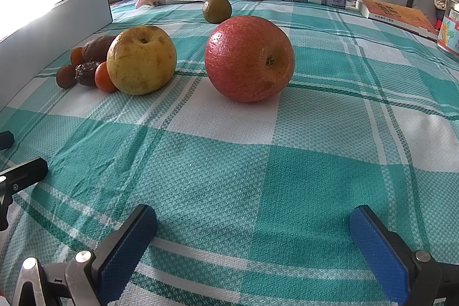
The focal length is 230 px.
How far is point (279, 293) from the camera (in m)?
0.084
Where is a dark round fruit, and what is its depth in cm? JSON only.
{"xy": [66, 73], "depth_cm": 20.0}
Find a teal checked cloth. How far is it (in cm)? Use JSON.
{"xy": [253, 273], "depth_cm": 9.1}
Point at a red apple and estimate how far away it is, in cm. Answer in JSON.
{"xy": [249, 54], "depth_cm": 14.0}
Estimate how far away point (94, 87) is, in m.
0.206
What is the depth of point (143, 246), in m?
0.087
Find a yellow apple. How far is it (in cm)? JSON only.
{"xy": [142, 54], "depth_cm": 15.7}
